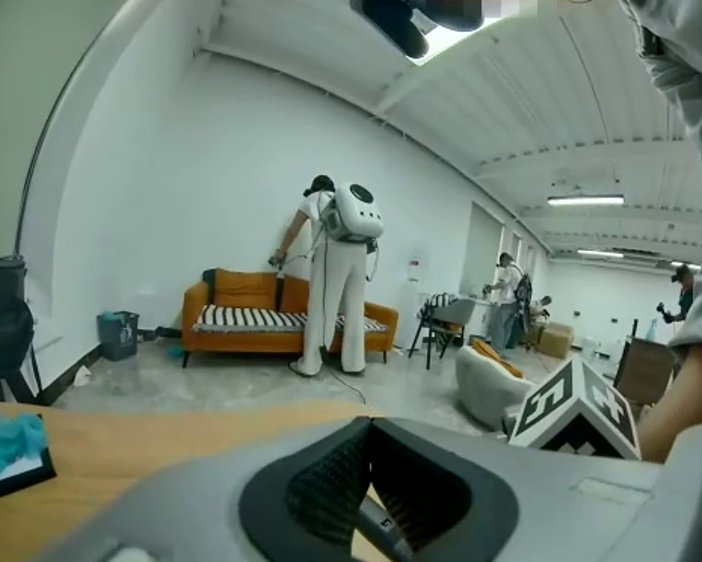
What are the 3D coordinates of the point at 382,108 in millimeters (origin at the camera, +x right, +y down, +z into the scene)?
(328, -1930, 2231)

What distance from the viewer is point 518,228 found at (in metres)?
4.337

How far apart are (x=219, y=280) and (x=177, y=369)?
80.7cm

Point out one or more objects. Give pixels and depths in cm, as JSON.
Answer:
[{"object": "orange sofa", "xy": [281, 321], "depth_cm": 161.0}]

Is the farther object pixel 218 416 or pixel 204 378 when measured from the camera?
pixel 204 378

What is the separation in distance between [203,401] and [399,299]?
2.306m

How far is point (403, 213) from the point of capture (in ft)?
9.121

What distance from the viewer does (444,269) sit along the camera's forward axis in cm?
324.4

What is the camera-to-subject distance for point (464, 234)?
3.413 m

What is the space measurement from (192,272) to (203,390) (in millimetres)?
1105

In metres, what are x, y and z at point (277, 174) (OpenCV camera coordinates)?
(-0.697, -1.014, 2.043)

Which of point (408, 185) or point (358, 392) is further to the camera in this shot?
point (408, 185)

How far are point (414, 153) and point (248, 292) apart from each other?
8.626 ft

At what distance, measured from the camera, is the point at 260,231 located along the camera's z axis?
6.678 ft

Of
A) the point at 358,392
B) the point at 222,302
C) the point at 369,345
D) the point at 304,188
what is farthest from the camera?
the point at 304,188

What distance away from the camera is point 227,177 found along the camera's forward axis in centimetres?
183.3

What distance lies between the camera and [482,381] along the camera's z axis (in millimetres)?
1136

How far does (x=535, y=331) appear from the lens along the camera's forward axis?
391.2 cm
